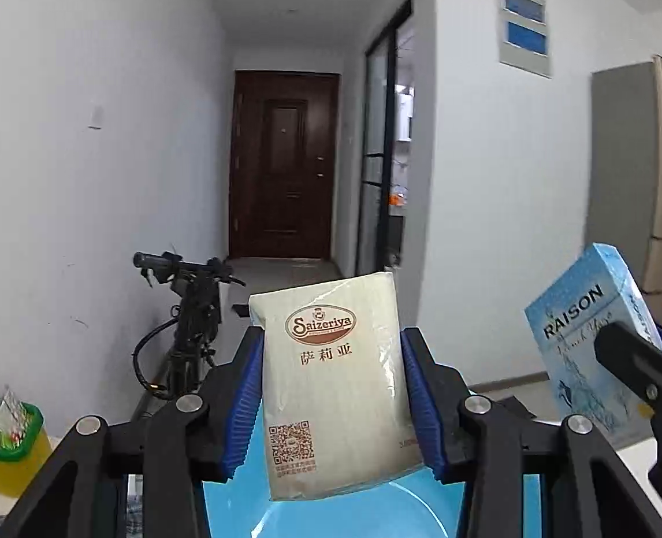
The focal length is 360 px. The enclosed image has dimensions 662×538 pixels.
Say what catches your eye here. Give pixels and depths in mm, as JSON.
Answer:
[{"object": "beige Saizeriya packet", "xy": [336, 385], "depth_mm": 102}]

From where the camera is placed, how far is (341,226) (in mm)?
3632

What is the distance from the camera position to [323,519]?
27.7cm

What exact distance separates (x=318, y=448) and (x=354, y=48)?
3582mm

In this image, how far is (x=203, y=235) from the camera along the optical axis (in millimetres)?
2763

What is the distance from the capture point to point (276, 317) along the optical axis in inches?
4.56

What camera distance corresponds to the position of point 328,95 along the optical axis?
3625 millimetres

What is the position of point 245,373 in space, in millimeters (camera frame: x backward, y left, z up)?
(-91, 23, -28)

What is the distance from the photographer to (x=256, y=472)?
0.867ft

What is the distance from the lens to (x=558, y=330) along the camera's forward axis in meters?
0.136

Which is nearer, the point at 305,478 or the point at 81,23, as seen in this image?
the point at 305,478

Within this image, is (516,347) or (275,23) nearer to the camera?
(516,347)

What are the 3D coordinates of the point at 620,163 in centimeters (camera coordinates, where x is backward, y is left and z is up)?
(-120.7, -137.4, 46.7)

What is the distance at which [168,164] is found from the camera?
1.776m

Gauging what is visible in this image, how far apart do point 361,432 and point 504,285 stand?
1657 millimetres

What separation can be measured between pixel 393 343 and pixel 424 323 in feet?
4.942

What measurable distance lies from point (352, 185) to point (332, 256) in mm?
1123

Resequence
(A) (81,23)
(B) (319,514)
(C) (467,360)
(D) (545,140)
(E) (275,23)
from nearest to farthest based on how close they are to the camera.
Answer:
(B) (319,514)
(A) (81,23)
(D) (545,140)
(C) (467,360)
(E) (275,23)
